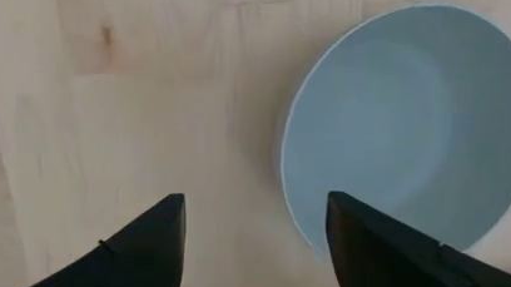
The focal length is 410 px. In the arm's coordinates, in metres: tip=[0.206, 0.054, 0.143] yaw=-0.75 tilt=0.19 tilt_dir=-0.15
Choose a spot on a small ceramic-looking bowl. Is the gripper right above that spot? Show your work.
Small ceramic-looking bowl: at (412, 128)
Going straight down, the gripper lands at: (197, 111)
Error right in the picture ≈ 0.149 m
Error up in the picture ≈ -0.017 m
Picture right, in the arm's axes = (cos(yaw), sin(yaw)) = (cos(-0.75), sin(-0.75)) = (0.732, -0.682)
Picture up, in the arm's axes = (-sin(yaw), cos(yaw)) = (0.682, 0.732)
Move = error right × picture right + error up × picture up = 0.149 × (0.732, -0.682) + (-0.017) × (0.682, 0.732) = (0.097, -0.114) m
Target = tip + move = (0.206, 0.054) + (0.097, -0.114) = (0.303, -0.060) m
Distance to move = √(0.097² + (-0.114)²) = 0.150 m
Lined up (within 0.02 m)? 0.150 ≥ 0.02, so no
